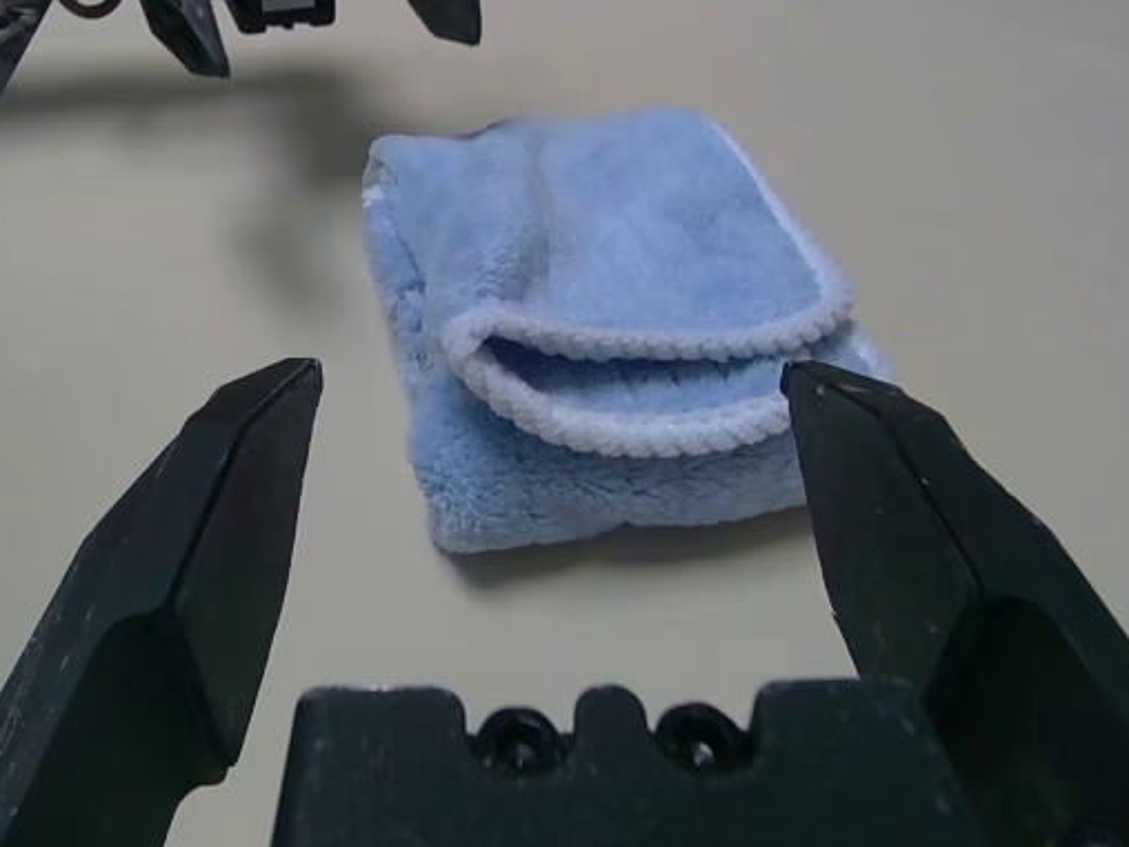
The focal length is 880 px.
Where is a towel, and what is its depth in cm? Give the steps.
Pixel: (581, 230)
Edge pixels: (394, 350), (850, 293)
Span in pixels = √((850 - 394)² + (350 - 293)²) = 460 px
Actual span ≈ 11.7 cm
Distance = focal length · actual span / span in pixels = 880 · 11.7 / 460 = 22.4 cm
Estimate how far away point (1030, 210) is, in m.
0.346
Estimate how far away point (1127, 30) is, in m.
0.532
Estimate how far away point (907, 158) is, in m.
0.375
